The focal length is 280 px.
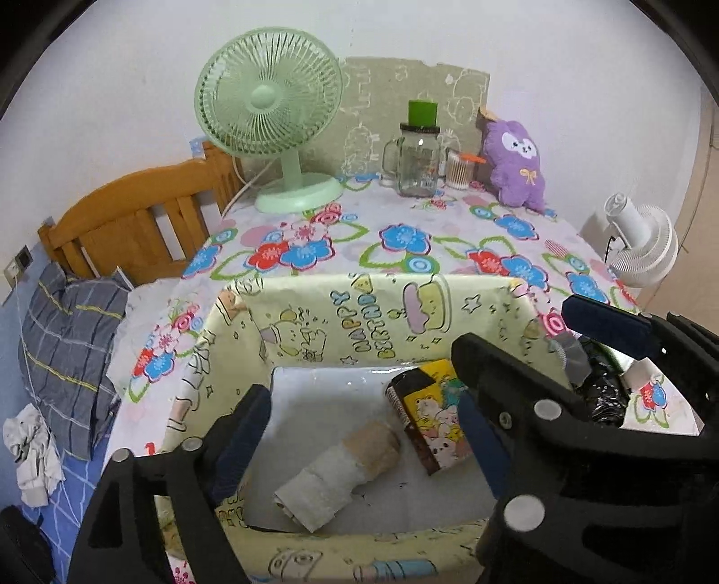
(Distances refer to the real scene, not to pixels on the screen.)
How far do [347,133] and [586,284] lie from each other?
54.4 cm

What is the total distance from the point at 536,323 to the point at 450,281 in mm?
60

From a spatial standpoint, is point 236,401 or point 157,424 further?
point 157,424

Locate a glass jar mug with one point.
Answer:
(416, 162)

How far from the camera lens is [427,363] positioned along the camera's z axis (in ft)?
0.653

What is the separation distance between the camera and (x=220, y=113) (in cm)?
27.7

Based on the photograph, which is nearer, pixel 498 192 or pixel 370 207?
pixel 370 207

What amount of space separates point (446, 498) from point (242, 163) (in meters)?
0.696

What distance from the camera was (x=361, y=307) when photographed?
174 mm

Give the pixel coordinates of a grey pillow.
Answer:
(68, 342)

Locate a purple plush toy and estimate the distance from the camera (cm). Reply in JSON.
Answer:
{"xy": [517, 166], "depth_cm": 44.0}

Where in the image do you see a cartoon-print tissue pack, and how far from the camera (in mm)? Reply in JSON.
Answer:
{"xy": [432, 418], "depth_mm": 166}

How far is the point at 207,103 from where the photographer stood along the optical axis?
0.863 ft

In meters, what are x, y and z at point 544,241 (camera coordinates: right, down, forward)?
(0.313, -0.125, 0.391)

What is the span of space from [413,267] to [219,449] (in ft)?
0.991

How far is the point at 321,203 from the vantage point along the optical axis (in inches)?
18.25

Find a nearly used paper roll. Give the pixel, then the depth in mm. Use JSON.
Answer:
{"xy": [342, 476], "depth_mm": 152}

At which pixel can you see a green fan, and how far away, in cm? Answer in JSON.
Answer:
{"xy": [270, 117], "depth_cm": 29.2}

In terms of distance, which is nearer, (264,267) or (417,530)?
(417,530)

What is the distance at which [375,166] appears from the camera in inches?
22.40

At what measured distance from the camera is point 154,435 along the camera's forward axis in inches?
7.05

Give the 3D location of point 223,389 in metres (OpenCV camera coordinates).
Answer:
(-0.081, 0.044, 0.143)

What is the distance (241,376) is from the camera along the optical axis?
0.166 meters
